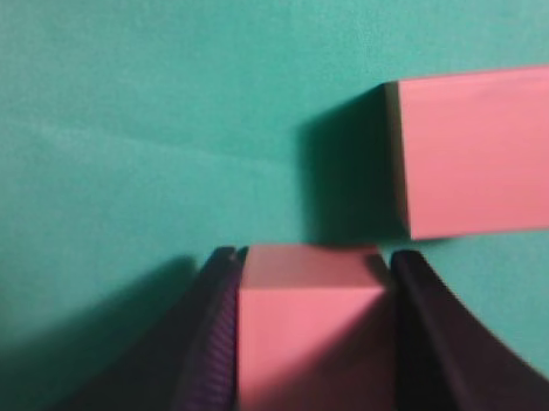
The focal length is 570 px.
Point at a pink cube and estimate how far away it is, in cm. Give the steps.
Location: (314, 305)
Endpoints: (239, 333), (392, 333)
Size in the image = 392 - 239 = 153 px
Real size ~ 2.8 cm
Distance from the camera = focal length * real size / size in the image = 570 * 2.8 / 153 = 10.4 cm
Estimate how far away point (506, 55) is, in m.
0.135
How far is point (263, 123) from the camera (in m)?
0.138
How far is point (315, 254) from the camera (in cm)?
13.0
